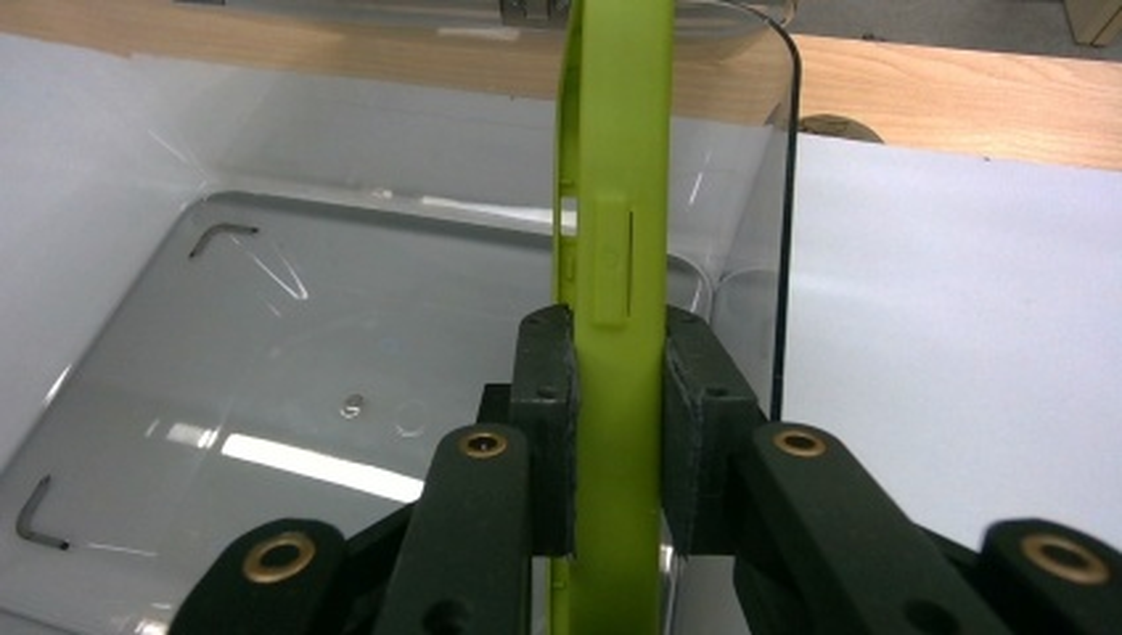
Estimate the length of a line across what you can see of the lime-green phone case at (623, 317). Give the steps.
True size ≈ 1.2 cm
Endpoints: (573, 316), (665, 318)
Size in pixels = √((665 - 573)² + (318 - 316)²) = 92 px
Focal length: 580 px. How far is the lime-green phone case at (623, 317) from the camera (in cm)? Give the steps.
Depth = focal length × true size / size in pixels = 580 × 1.2 / 92 = 7.6 cm
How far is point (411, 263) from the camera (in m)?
0.224
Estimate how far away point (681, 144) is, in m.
0.244
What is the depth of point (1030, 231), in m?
0.210
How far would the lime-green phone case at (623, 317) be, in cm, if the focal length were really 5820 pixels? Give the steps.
Depth = focal length × true size / size in pixels = 5820 × 1.2 / 92 = 75.9 cm
